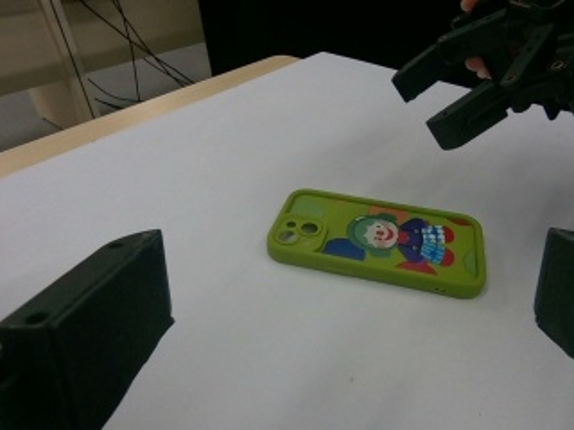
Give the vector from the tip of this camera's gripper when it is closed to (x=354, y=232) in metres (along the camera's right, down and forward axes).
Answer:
(0.031, 0.005, 0.173)

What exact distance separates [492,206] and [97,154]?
1.235ft

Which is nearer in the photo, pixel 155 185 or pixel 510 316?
pixel 510 316

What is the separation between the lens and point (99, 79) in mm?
2247

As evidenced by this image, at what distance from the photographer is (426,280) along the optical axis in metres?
0.25

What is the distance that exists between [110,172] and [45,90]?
5.840 ft

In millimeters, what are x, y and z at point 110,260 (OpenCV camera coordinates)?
(-35, 9, 80)

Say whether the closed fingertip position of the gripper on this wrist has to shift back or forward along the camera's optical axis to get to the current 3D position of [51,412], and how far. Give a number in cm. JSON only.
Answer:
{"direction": "back", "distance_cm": 4.7}

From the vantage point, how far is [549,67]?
0.20 m

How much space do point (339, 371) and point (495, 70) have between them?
0.22 m

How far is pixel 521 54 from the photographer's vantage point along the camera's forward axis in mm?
203

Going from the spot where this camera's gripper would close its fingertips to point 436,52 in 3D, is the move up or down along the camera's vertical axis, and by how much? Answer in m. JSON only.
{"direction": "up", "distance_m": 0.125}

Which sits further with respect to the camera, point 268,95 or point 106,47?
point 106,47

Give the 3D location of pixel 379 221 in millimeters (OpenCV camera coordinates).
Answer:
(71, 5, 294)

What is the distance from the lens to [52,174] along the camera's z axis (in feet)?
1.24

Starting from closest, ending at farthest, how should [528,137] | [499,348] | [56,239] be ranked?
[499,348] < [56,239] < [528,137]

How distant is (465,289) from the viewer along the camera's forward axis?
0.796ft

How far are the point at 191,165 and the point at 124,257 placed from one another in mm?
312

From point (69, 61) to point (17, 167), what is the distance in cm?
132.7

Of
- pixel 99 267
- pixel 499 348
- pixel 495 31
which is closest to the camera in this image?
pixel 99 267

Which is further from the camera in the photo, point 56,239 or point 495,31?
point 56,239

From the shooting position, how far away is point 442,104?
485mm

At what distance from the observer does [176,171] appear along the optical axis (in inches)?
14.79

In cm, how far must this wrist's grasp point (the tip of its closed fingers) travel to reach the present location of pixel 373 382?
12.8

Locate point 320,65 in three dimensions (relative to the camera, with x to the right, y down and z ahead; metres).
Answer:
(0.053, -0.234, 0.605)

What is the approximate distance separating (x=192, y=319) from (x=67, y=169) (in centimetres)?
23.1

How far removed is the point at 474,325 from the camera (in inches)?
9.07
